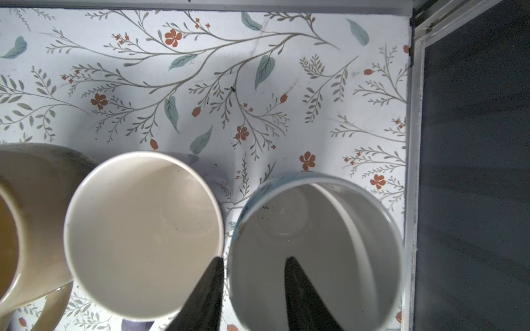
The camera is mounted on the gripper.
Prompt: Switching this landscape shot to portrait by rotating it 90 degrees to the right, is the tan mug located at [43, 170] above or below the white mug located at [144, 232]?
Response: above

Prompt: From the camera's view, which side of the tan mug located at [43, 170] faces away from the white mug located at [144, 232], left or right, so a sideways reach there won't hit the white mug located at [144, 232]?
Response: left

